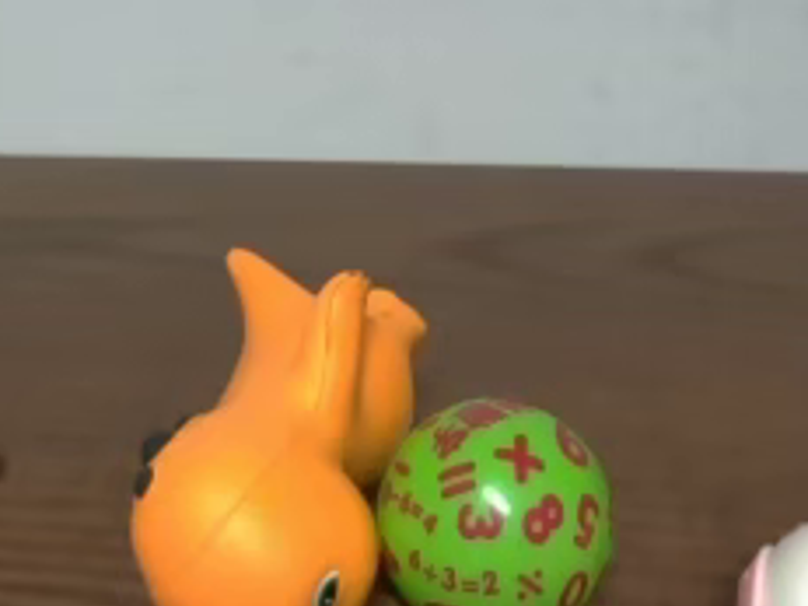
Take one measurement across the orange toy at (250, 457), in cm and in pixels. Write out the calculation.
True size: about 5.8 cm
Edges: (166, 438), (367, 484)
Size in pixels = sqrt((367 - 166)^2 + (484 - 438)^2) = 206 px
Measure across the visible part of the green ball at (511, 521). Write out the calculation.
True size: about 6.2 cm
Edges: (379, 521), (610, 521)
Size in pixels = 610 - 379 = 231 px
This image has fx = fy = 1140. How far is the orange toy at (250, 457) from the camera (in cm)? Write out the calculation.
Depth = focal length * true size / size in pixels = 1140 * 5.8 / 206 = 32.1 cm
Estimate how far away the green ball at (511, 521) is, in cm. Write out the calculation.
Depth = focal length * true size / size in pixels = 1140 * 6.2 / 231 = 30.6 cm
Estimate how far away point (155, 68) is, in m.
0.633
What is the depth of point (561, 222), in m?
0.566
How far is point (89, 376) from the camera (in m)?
0.461
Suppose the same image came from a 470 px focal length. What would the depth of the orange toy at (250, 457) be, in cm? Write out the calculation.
Depth = focal length * true size / size in pixels = 470 * 5.8 / 206 = 13.2 cm
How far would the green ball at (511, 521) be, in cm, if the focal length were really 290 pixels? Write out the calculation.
Depth = focal length * true size / size in pixels = 290 * 6.2 / 231 = 7.8 cm
